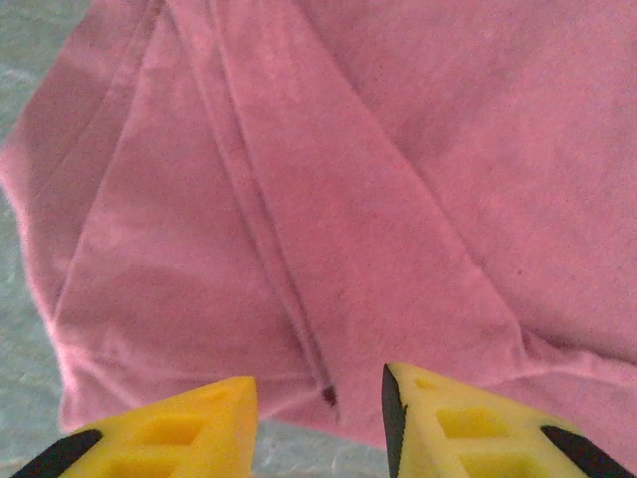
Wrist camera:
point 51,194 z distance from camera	13.2 centimeters.
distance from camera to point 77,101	12.7 centimeters.
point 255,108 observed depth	13.3 centimeters.
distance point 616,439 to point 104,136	24.6 centimeters.
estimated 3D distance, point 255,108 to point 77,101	5.8 centimeters.
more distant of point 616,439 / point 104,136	Point 616,439.
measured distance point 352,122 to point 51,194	10.6 centimeters.
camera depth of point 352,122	13.7 centimeters.
